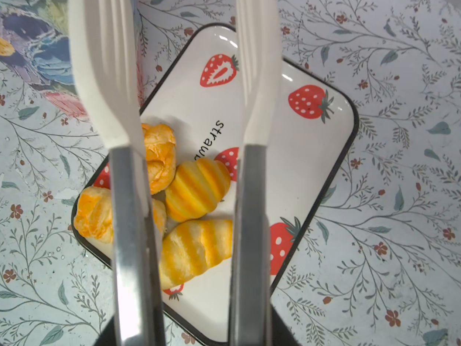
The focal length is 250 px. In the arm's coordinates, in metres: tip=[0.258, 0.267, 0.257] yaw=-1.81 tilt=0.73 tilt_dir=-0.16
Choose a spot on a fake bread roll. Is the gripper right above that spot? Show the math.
Fake bread roll: pixel (197, 245)
Going straight down, the gripper lands at: (205, 254)
Gap right in the picture ≈ -0.009 m
Gap up in the picture ≈ 0.010 m
Picture right, in the arm's axes = (cos(yaw), sin(yaw)) = (cos(-1.81), sin(-1.81)) = (-0.237, -0.972)
Picture up, in the arm's axes = (-sin(yaw), cos(yaw)) = (0.972, -0.237)
Move = gap right × picture right + gap up × picture up = -0.009 × (-0.237, -0.972) + 0.010 × (0.972, -0.237) = (0.012, 0.006) m
Target = tip + move = (0.258, 0.267) + (0.012, 0.006) = (0.270, 0.273) m
Length of the move = √(0.012² + 0.006²) = 0.013 m
Lined up (within 0.02 m)? 0.013 < 0.02, so yes
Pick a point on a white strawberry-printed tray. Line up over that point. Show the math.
White strawberry-printed tray: pixel (195, 102)
Going straight down, the gripper lands at: (205, 254)
Gap right in the picture ≈ -0.013 m
Gap up in the picture ≈ 0.196 m
Picture right, in the arm's axes = (cos(yaw), sin(yaw)) = (cos(-1.81), sin(-1.81)) = (-0.237, -0.972)
Picture up, in the arm's axes = (-sin(yaw), cos(yaw)) = (0.972, -0.237)
Move = gap right × picture right + gap up × picture up = -0.013 × (-0.237, -0.972) + 0.196 × (0.972, -0.237) = (0.194, -0.034) m
Target = tip + move = (0.258, 0.267) + (0.194, -0.034) = (0.452, 0.233) m
Length of the move = √(0.194² + (-0.034)²) = 0.197 m
Already lined up (within 0.02 m)? 0.197 ≥ 0.02, so no
